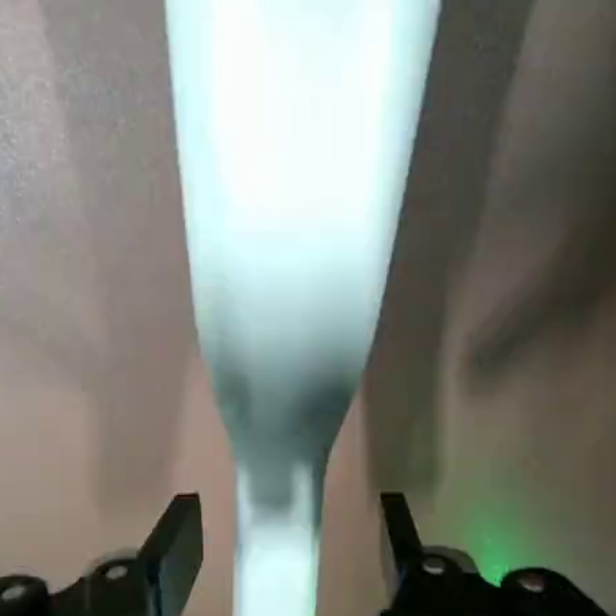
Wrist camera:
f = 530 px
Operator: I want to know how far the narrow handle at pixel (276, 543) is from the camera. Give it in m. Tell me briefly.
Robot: Estimated at 0.137 m.
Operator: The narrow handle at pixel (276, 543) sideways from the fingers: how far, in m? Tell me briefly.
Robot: From here, 0.003 m to the left.
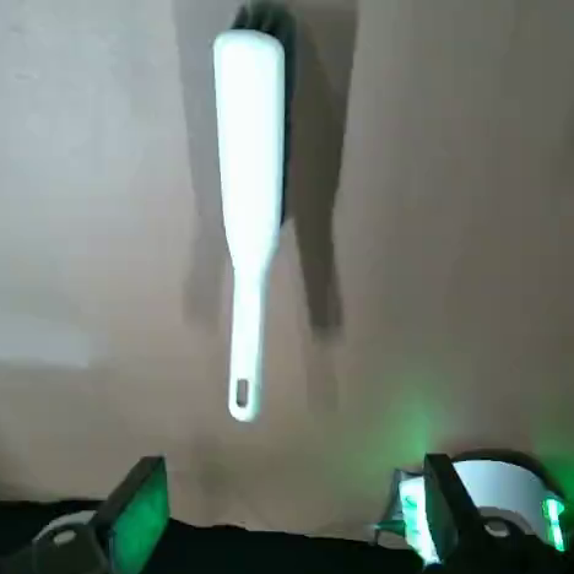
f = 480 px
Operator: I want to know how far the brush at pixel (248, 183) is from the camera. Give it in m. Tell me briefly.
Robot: Estimated at 0.293 m.
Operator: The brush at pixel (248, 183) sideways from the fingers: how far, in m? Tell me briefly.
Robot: From here, 0.040 m to the left.
